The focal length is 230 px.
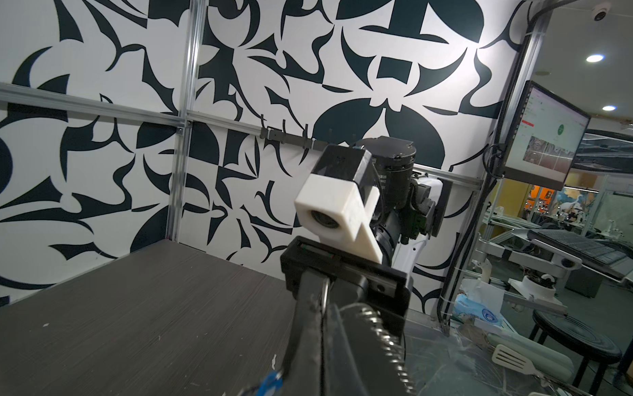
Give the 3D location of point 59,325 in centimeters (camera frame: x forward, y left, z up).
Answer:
(48.5, 52.2, -24.1)

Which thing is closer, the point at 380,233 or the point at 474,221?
the point at 380,233

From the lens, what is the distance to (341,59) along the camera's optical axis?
0.711 metres

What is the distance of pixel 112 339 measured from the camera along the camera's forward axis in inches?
18.90

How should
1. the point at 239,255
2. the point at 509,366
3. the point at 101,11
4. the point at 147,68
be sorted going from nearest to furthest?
1. the point at 101,11
2. the point at 509,366
3. the point at 147,68
4. the point at 239,255

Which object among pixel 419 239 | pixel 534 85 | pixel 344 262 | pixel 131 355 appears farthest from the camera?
pixel 534 85

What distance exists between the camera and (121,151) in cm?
67.4

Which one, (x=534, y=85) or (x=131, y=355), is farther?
(x=534, y=85)

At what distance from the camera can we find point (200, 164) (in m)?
0.873

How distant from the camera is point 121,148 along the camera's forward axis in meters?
0.672

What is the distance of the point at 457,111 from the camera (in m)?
0.667

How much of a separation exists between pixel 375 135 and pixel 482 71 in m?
0.341

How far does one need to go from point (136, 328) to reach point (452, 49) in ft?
3.421

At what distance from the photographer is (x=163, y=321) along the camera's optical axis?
54.3 centimetres

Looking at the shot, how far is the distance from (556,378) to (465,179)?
1.699 ft

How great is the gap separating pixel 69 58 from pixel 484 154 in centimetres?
107.8

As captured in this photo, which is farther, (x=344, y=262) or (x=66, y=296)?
(x=66, y=296)

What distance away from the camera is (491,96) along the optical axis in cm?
64.4

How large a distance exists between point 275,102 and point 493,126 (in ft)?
2.224

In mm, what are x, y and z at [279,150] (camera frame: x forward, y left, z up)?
(800, 130, 158)

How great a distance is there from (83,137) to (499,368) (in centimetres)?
121.2

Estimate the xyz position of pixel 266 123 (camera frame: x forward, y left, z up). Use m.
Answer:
(0.791, 0.172, 0.242)

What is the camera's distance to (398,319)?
159 millimetres
